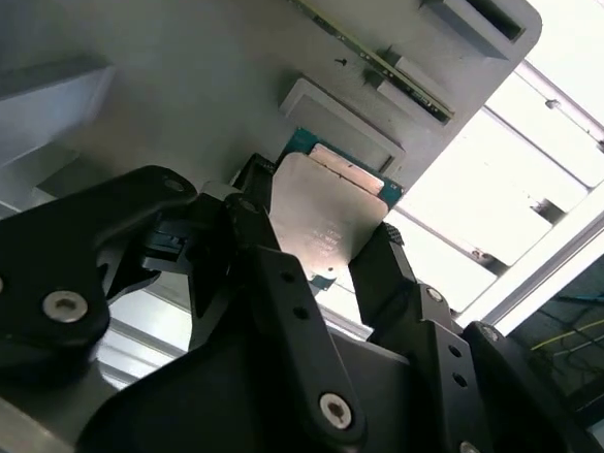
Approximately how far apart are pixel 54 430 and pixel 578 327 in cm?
154.9

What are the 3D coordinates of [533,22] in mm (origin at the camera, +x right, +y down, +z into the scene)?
(82, -73, 147)

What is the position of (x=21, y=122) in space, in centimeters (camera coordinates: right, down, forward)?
(-8.8, -3.3, 12.5)

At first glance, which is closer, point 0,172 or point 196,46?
point 196,46

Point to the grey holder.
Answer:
(362, 133)

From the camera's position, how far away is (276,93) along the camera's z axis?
0.179m

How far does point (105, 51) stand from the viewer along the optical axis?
0.170 meters

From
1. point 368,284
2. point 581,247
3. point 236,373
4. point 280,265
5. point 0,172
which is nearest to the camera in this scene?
point 236,373

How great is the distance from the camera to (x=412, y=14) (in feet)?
0.542

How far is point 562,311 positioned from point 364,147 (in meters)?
1.344

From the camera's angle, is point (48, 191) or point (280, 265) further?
point (48, 191)

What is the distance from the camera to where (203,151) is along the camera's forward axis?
0.190 meters

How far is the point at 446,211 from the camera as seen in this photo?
0.213 m

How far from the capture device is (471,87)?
0.583 feet

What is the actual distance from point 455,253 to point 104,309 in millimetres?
197

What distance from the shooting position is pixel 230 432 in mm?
61

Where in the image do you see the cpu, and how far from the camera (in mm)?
(327, 193), 144 mm

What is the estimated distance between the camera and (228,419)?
63mm

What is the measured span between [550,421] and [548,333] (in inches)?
56.44
